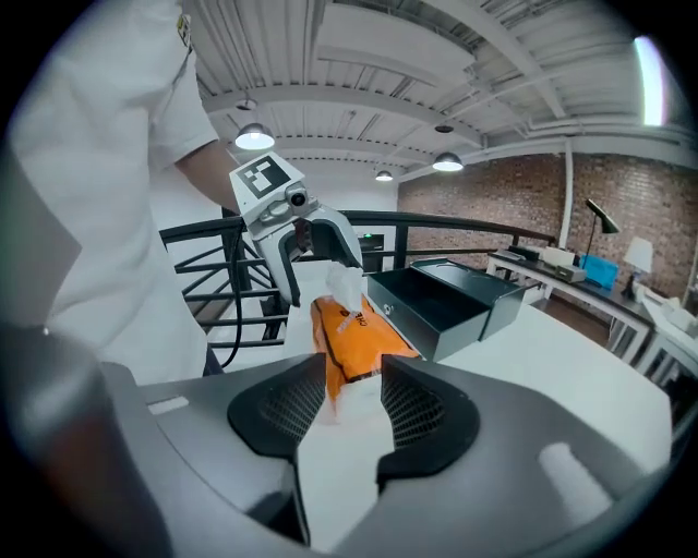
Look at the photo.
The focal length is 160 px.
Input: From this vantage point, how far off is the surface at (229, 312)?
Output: 1.390 meters
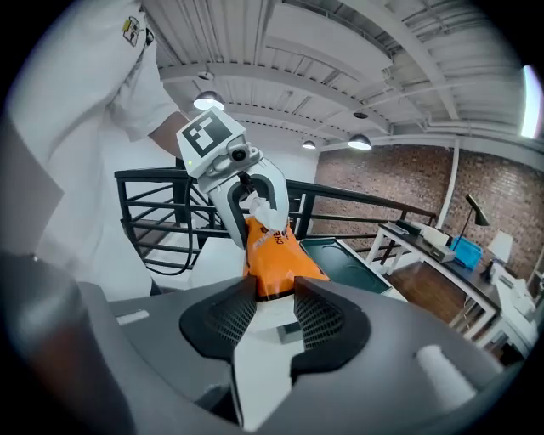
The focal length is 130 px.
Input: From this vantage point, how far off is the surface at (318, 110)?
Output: 2.851 meters
